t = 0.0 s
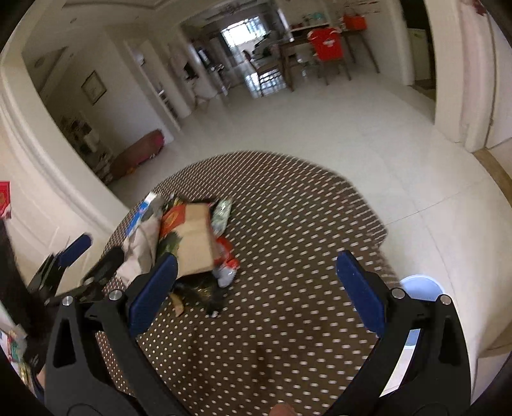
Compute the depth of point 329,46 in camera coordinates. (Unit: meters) 2.04 m
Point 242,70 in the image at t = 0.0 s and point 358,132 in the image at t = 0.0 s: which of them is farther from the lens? point 242,70 in the image at t = 0.0 s
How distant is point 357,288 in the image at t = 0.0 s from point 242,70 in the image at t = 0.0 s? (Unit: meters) 5.52 m
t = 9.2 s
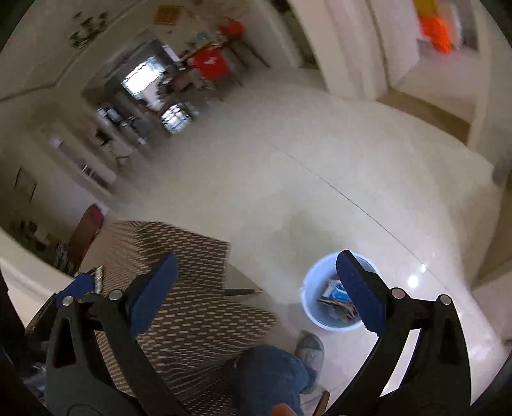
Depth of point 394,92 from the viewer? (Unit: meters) 1.33 m
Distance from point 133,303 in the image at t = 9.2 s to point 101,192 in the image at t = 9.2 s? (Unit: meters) 4.14 m
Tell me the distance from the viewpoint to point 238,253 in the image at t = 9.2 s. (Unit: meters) 1.26 m
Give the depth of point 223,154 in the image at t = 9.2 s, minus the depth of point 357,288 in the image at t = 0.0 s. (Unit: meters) 1.87 m
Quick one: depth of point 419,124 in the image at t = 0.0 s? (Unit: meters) 1.36 m
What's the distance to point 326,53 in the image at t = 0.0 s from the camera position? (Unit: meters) 2.16 m
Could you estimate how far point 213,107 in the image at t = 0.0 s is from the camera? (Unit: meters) 3.80 m
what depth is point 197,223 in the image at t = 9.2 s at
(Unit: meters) 1.61 m
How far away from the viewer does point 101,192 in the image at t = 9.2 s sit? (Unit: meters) 2.94 m
